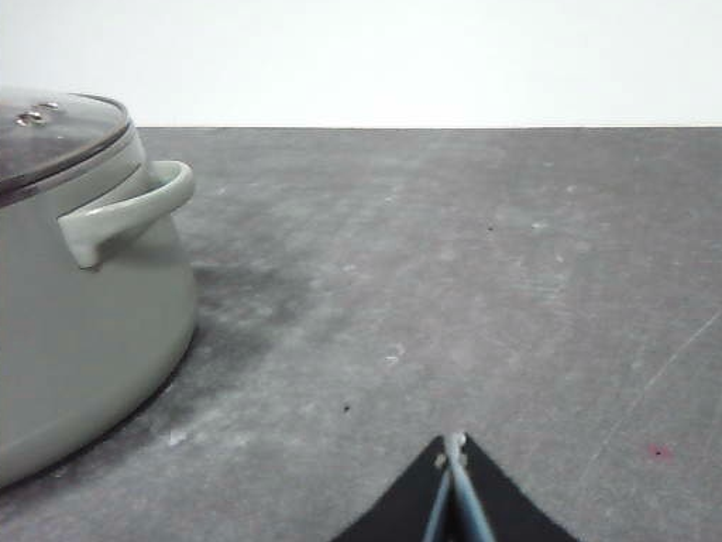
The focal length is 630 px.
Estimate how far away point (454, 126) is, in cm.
77.8
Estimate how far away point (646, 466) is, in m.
0.288
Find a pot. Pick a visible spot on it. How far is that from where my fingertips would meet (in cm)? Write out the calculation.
Where the fingertips would meet: at (452, 451), depth: about 13.4 cm
Pot: at (68, 288), depth: about 27.5 cm
Ahead = object depth - fingertip depth = 27.5 - 13.4 = 14.1 cm
Right of the fingertips: about -16.5 cm
Down from the fingertips: about -4.3 cm
Straight-line distance = sqrt(ahead^2 + right^2 + down^2) = sqrt(14.1^2 + (-16.5)^2 + (-4.3)^2) = 22.1 cm
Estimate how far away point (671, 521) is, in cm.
26.2
